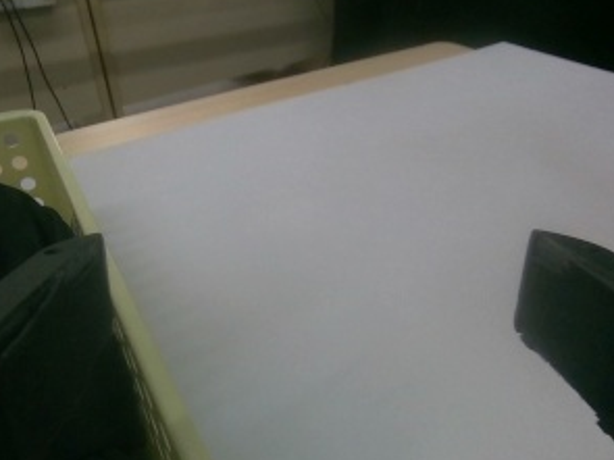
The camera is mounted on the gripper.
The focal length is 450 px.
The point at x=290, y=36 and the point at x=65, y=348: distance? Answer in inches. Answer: 71.7 inches
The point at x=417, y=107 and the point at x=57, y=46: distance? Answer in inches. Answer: 47.5 inches
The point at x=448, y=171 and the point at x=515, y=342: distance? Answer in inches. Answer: 6.8 inches
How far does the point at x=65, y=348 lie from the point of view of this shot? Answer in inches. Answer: 2.9 inches
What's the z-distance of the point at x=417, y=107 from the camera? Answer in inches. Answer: 19.0 inches
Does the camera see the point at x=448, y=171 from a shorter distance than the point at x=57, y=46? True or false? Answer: true
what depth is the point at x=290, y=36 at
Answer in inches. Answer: 67.9 inches
